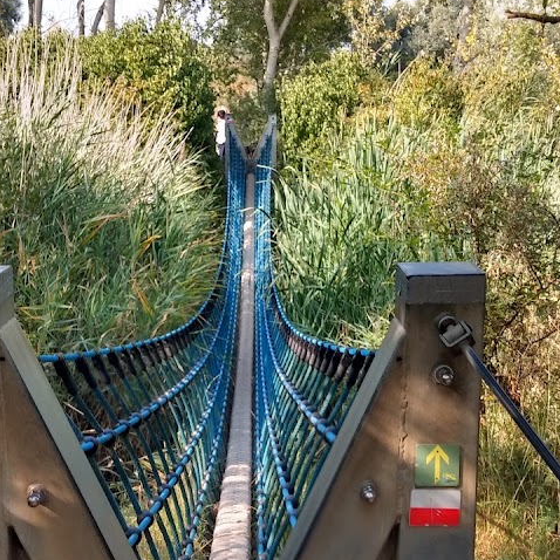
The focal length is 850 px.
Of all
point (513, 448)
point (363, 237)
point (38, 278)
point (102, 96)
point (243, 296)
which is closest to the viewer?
point (513, 448)

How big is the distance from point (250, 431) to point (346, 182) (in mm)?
2368

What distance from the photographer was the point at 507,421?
3.48m

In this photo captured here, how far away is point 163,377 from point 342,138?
659 cm

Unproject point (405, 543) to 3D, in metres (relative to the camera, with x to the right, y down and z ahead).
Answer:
(0.15, 0.32, 1.06)

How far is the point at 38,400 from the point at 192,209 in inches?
227

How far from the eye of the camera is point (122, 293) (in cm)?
442

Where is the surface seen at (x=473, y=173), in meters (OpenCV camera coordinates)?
(0.87, -0.48, 3.86)

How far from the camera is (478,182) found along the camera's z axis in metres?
3.83

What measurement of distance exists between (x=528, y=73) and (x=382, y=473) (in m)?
8.16

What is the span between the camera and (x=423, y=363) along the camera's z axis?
1038mm

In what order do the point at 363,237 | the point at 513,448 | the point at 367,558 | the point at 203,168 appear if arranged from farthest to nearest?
the point at 203,168
the point at 363,237
the point at 513,448
the point at 367,558

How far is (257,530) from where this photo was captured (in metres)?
2.94

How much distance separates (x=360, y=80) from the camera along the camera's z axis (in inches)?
447

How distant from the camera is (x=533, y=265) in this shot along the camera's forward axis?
148 inches

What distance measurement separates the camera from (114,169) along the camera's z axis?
5.90 metres

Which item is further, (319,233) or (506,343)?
(319,233)

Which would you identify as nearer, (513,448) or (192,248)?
(513,448)

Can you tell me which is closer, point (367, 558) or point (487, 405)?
point (367, 558)

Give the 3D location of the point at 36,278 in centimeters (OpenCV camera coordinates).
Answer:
(-119, -1, 418)

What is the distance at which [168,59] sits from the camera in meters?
10.0

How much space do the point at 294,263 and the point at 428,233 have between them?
1.16 meters

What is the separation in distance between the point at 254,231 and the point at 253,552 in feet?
16.7
